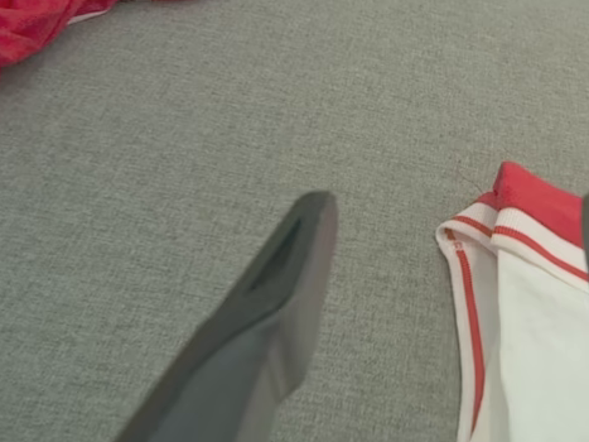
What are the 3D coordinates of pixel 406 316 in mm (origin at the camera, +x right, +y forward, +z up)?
(39, 214, -33)

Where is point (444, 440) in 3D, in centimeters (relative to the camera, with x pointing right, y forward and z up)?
(4.6, 19.1, -6.9)

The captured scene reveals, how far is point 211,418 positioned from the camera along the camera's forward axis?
7.3 cm

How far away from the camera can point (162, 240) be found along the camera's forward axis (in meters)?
0.231

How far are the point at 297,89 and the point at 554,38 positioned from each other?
0.546ft

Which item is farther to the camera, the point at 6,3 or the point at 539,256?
the point at 6,3

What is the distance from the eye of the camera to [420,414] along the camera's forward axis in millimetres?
195

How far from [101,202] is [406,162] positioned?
4.61 inches

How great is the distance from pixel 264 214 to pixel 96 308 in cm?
6.3

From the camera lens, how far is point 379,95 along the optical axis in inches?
11.26

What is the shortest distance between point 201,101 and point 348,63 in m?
0.074

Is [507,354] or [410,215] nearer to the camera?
[507,354]

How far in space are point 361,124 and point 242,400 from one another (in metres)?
0.210

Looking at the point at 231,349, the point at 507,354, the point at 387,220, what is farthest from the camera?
the point at 387,220

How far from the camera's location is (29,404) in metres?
0.198

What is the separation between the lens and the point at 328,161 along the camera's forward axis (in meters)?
0.257

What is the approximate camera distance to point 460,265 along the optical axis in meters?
0.224

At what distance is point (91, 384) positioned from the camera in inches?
7.93

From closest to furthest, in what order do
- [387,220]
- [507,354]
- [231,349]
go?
[231,349] → [507,354] → [387,220]

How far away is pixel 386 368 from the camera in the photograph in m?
0.204

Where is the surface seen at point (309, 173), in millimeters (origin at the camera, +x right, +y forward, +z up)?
(6, 252, 19)

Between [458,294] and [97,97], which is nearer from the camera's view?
[458,294]
